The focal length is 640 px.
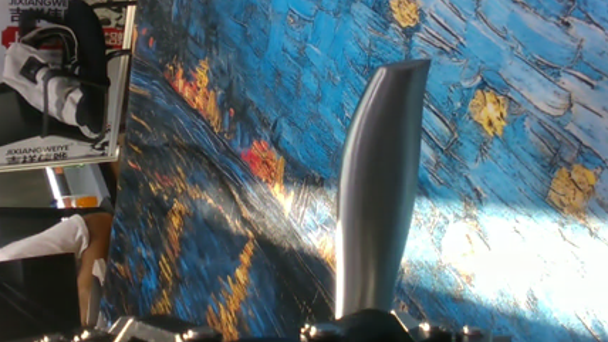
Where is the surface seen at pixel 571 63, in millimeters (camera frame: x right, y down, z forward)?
(110, -45, 269)

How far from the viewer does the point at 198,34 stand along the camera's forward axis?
58.5 cm

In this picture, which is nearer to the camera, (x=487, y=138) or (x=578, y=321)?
(x=578, y=321)

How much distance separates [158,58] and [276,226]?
28.0cm

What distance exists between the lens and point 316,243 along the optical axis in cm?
44.9

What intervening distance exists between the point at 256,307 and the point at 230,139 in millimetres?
142

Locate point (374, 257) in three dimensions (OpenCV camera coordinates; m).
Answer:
(0.029, 0.035, 0.266)

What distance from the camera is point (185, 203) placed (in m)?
0.650

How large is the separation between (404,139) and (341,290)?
6.8 centimetres

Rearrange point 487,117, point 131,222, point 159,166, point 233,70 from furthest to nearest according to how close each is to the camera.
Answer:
point 131,222 → point 159,166 → point 233,70 → point 487,117

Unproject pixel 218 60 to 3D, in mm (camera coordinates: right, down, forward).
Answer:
(-75, -97, 555)

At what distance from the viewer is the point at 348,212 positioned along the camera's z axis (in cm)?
26.7

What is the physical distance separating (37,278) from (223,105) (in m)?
0.879

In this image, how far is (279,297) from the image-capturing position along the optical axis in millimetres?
504

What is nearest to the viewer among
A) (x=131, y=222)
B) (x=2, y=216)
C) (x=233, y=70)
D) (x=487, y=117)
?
(x=487, y=117)

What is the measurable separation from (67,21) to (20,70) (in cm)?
33.3

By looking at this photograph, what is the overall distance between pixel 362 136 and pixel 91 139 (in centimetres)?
300.5

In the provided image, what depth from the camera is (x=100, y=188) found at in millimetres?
3921

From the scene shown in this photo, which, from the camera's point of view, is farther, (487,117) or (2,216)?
(2,216)

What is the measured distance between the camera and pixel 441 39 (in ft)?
1.078

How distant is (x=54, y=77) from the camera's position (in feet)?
8.561

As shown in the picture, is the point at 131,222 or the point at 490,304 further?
the point at 131,222

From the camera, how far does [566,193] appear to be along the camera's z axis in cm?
27.6
